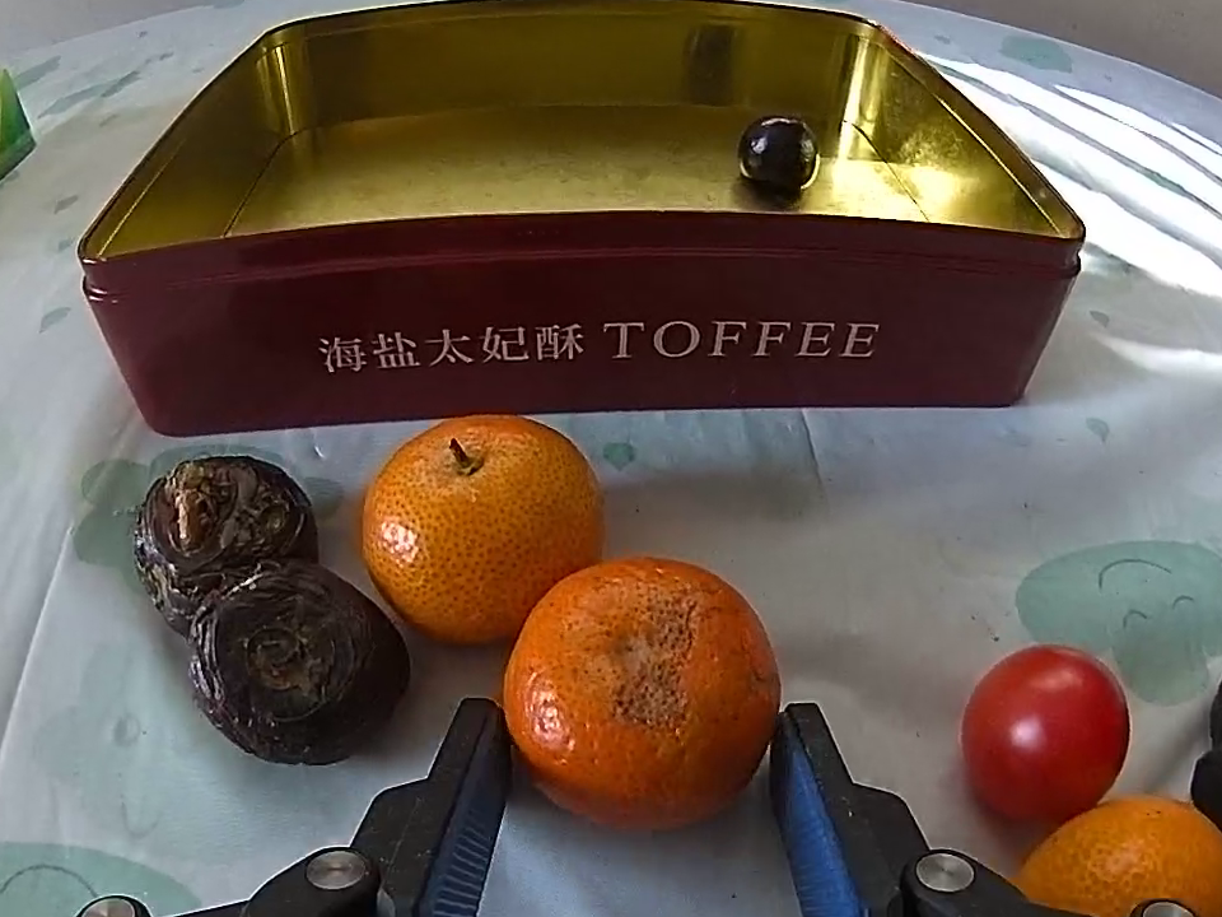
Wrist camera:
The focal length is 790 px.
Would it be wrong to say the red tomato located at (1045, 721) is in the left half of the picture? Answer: yes
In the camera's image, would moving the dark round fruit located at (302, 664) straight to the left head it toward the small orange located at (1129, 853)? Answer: no
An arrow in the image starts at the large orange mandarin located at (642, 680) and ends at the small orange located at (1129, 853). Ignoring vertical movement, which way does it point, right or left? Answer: right
